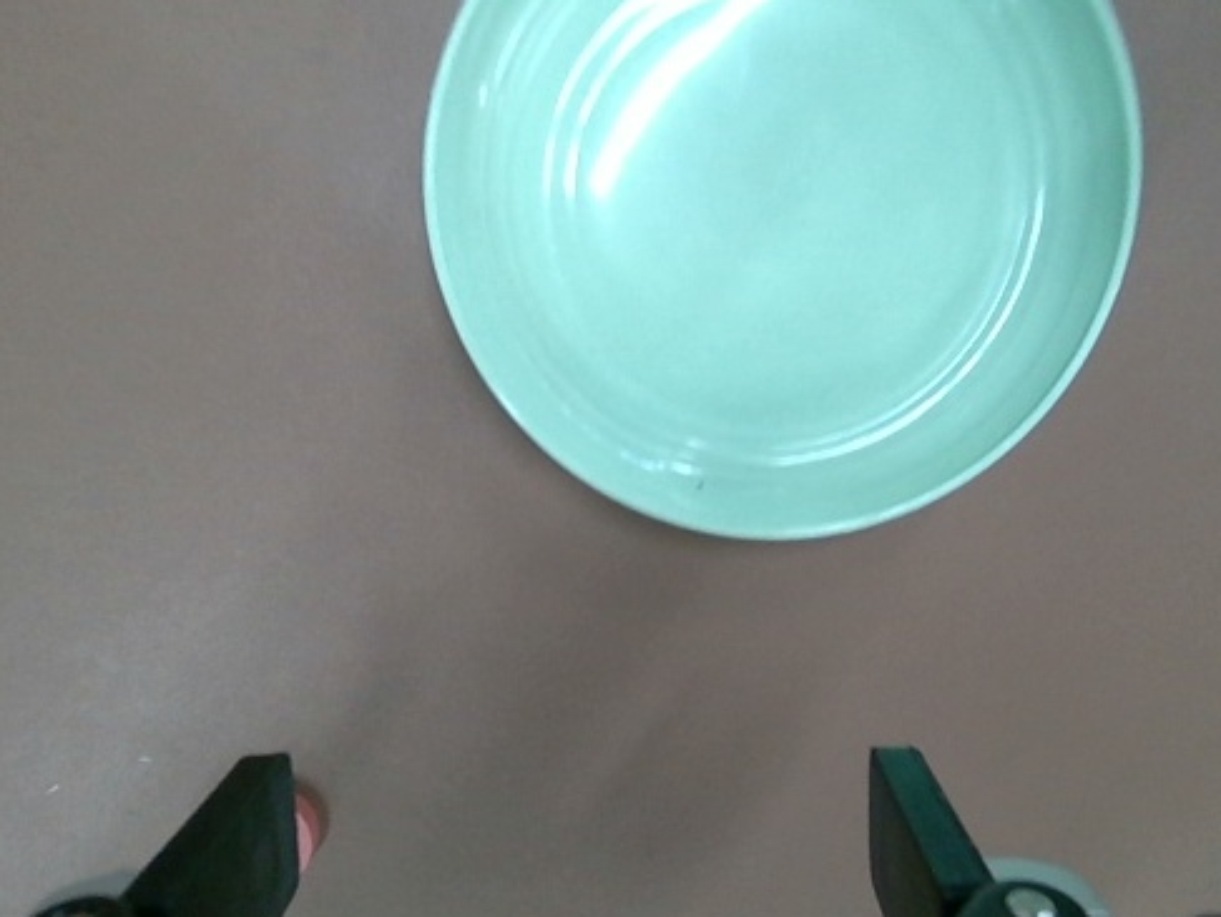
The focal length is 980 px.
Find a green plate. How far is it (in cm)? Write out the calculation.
Pixel: (782, 159)
Edge pixels: (425, 172), (1139, 172)
Apparent size = 1139 - 425 = 714 px
Physical size ≈ 19.6 cm
Distance = focal length * physical size / apparent size = 980 * 19.6 / 714 = 26.9 cm
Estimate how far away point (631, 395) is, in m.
0.29
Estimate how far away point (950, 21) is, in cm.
28.0
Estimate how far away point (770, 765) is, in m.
0.32
